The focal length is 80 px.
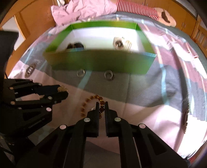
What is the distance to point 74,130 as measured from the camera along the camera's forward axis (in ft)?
0.205

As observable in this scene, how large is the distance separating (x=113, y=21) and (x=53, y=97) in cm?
31.1

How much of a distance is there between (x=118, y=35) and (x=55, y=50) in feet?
0.809

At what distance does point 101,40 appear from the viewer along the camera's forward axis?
10.63 inches

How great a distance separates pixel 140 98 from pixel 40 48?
0.493 metres

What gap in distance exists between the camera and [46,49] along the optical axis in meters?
0.164

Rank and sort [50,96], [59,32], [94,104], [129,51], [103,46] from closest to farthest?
[50,96] → [129,51] → [94,104] → [103,46] → [59,32]

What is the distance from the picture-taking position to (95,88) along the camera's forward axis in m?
0.180

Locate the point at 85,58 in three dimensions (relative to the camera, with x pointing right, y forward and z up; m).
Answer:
(-0.036, 0.165, 0.056)

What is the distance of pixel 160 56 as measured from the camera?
0.220 m

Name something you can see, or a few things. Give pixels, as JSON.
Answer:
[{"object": "striped sleeve", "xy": [137, 9]}, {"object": "gold chain", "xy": [62, 88]}, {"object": "bracelet", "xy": [89, 99]}]

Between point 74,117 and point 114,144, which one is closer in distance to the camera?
point 114,144

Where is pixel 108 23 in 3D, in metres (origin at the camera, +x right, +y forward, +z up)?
(0.026, 0.241, 0.234)

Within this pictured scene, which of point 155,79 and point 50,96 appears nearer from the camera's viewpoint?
point 50,96

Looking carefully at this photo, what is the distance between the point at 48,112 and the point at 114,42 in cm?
24.5

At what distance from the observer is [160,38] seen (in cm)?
28.5

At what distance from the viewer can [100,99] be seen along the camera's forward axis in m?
0.163

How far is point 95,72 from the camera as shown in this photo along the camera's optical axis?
0.662 feet
